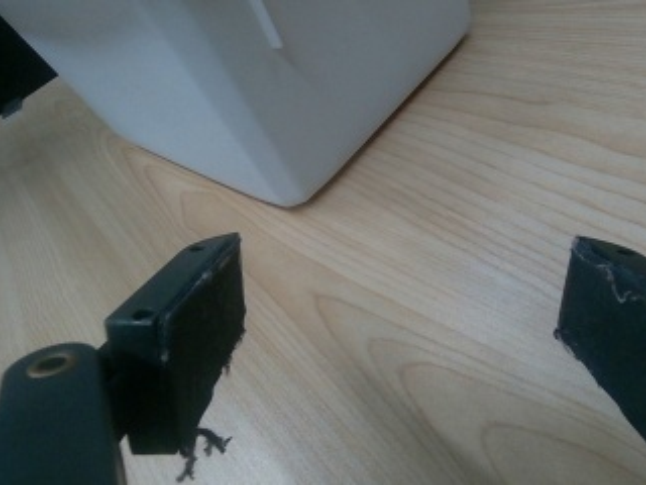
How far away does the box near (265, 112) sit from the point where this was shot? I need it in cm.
Depth: 17 centimeters.
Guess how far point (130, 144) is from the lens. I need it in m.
Somewhere near 0.33 meters.
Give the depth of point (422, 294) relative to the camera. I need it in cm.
15 centimeters or so.
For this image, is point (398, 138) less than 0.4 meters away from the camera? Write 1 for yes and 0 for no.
1
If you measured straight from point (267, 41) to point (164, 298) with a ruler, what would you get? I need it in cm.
Close to 12 centimeters.
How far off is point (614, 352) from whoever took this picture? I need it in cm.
I'd estimate 7 centimeters.
